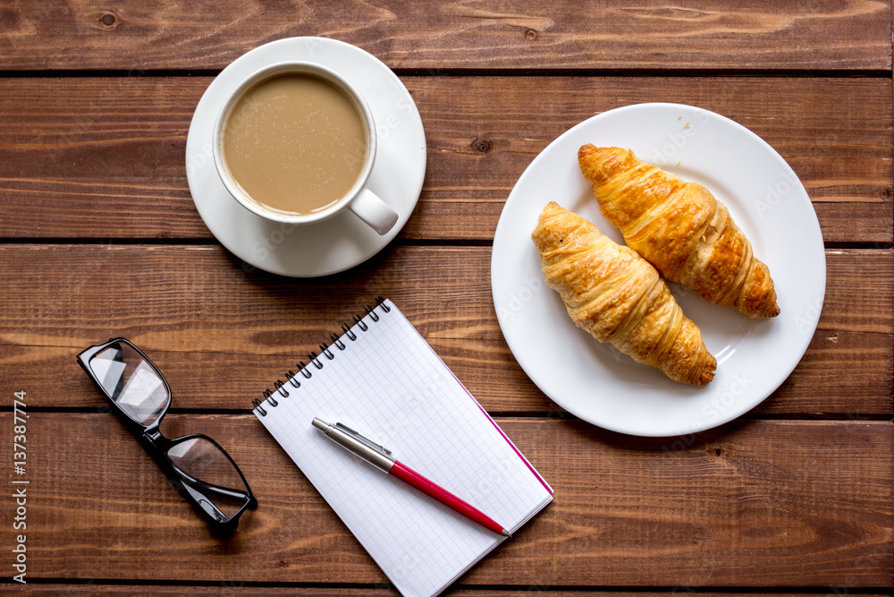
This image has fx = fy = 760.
How wide do my fingers need to spread to hold the baked croissant crust @ 679,230?
Answer:
2.0in wide.
How wide is the white saucer from the gripper's point of view?
Answer:
Around 5.5in across.
How big is the baked croissant crust @ 679,230 along its longest side?
Answer:
That's around 5.6in.
How far should the jaws open to grab the white coffee cup?
Answer:
It measures about 3.3in.
